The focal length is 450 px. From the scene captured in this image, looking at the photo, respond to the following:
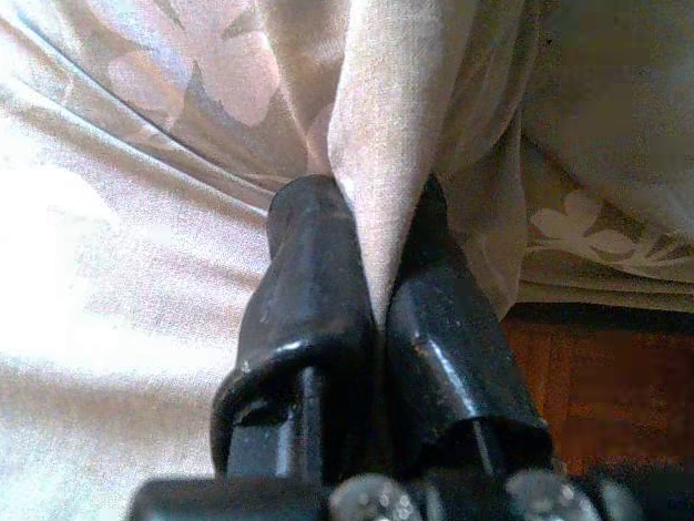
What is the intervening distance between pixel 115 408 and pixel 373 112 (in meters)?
0.08

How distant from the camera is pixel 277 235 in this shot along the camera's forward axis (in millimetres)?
72

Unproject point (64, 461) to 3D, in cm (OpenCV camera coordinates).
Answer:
(-5.8, 4.1, 9.0)

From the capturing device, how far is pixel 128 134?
0.10 metres

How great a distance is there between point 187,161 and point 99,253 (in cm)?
3.0

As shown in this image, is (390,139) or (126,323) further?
(126,323)

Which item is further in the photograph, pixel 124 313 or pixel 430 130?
pixel 124 313

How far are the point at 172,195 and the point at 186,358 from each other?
0.115ft

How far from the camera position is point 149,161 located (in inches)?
3.74

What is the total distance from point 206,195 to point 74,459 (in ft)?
0.20

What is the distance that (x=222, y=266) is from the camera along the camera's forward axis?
93 millimetres

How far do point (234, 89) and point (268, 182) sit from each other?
0.02 metres

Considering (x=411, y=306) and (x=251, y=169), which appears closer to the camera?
(x=411, y=306)

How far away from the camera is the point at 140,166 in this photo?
0.314 ft

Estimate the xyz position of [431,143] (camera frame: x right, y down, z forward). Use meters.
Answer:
(0.012, -0.016, 0.061)

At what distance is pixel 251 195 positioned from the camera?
9.3cm

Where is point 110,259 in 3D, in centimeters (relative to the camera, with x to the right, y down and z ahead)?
(-5.2, 0.0, 9.7)

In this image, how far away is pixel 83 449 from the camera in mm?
90

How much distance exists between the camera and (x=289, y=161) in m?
0.09

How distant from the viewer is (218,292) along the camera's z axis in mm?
92

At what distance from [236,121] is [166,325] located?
44 mm
